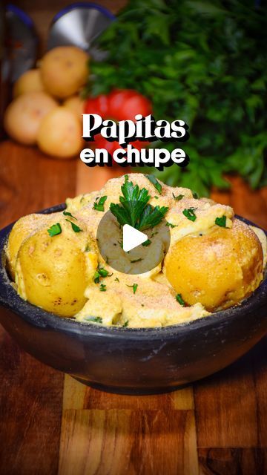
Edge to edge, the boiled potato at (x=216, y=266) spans 0.063 meters.
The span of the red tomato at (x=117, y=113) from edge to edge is 0.075 meters.
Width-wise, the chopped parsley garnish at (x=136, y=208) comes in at 0.031 meters.
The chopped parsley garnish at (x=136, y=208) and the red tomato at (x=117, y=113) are 0.485 meters apart.
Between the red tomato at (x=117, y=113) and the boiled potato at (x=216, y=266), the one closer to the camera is the boiled potato.
